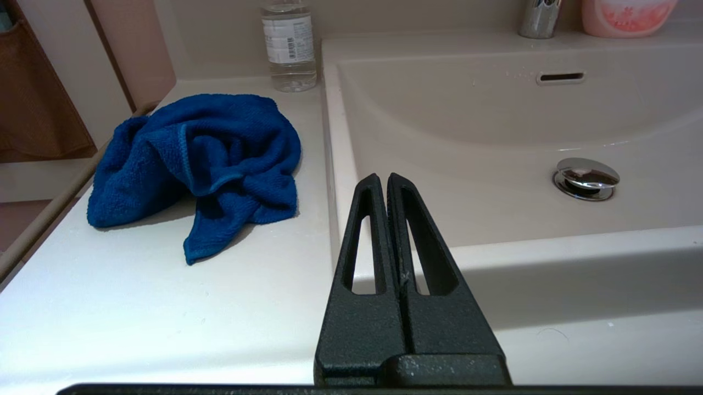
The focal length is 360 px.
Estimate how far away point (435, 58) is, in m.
0.44
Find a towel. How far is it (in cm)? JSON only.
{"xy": [198, 164], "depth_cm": 24.9}
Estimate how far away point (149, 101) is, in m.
0.55
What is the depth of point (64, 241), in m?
0.26
